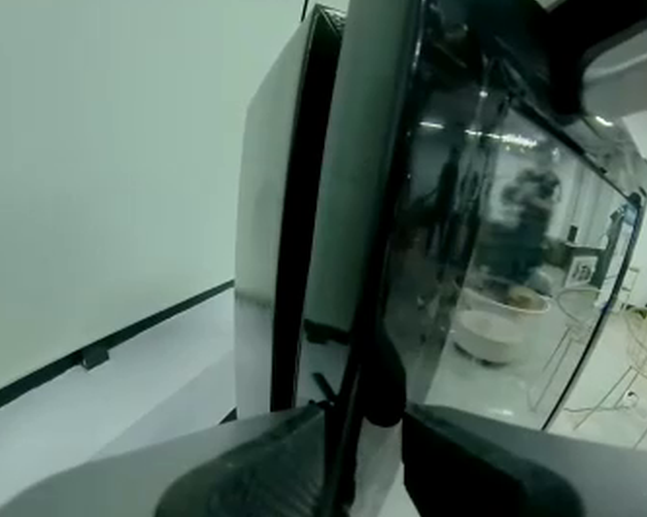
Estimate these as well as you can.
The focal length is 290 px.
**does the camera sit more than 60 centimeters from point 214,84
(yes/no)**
Yes.

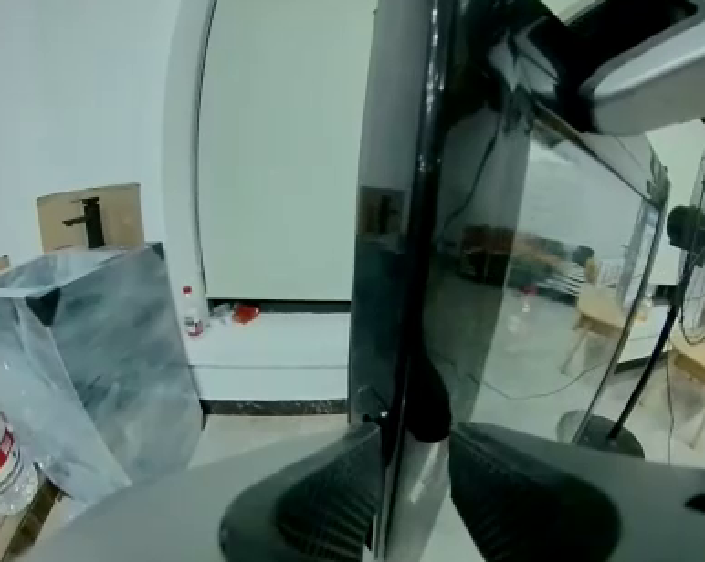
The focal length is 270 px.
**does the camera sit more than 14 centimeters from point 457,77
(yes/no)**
No.

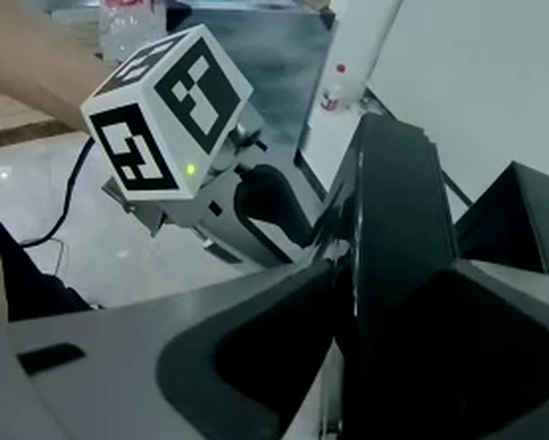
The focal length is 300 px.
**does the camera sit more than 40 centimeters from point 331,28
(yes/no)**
Yes.

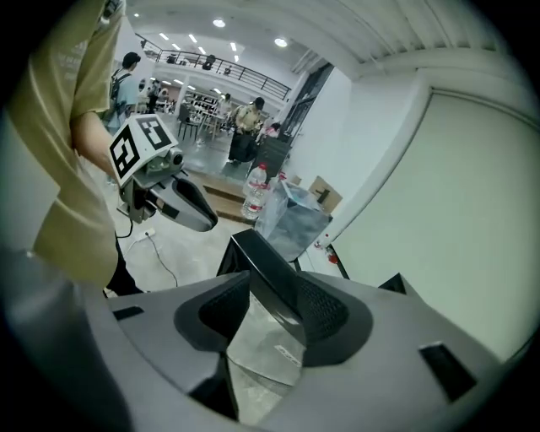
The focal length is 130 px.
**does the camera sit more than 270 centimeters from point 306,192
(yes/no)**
No.

